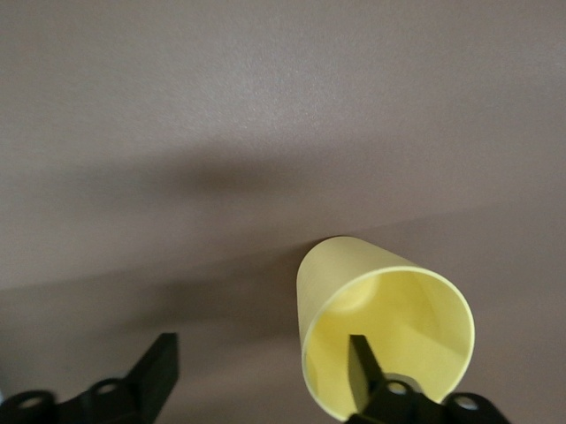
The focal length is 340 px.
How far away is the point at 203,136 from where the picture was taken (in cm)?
20.2

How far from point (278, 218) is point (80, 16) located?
0.15 metres

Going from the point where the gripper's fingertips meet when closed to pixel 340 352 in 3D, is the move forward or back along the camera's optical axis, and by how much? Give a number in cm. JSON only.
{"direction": "forward", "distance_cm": 3.8}

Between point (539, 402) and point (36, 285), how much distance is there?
387 mm

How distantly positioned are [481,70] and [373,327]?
0.569 feet

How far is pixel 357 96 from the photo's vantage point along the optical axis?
0.21m

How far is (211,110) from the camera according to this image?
0.652 feet

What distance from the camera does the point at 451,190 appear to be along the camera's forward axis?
0.23 metres

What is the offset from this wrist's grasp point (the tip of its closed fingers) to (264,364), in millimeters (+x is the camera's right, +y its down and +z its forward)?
(-5, 44, 79)

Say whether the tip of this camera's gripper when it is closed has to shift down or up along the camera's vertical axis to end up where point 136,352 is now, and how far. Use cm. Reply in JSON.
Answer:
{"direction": "down", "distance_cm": 3.1}

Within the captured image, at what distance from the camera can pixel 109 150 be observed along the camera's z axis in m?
0.20

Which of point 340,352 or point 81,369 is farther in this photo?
point 81,369

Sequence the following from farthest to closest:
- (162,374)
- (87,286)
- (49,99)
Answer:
(87,286)
(49,99)
(162,374)

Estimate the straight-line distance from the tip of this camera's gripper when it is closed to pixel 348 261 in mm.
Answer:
57

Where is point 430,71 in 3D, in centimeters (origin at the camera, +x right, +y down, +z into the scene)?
(8.8, -8.8, 20.7)

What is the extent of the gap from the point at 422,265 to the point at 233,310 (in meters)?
0.13

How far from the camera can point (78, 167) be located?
0.20 meters

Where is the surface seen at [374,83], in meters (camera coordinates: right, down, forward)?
(0.053, -0.080, 0.206)

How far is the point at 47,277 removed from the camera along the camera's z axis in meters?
0.21

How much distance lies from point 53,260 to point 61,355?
6.7 centimetres

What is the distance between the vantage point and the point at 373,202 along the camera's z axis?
22.4 centimetres

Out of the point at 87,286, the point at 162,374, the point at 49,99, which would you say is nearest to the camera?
the point at 162,374

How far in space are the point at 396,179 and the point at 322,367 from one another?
123 mm

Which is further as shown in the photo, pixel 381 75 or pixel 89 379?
pixel 89 379

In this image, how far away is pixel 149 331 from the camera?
0.23 meters

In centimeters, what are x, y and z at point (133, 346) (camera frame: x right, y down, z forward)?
(-10.2, 8.8, 22.9)

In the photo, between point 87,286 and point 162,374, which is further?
point 87,286
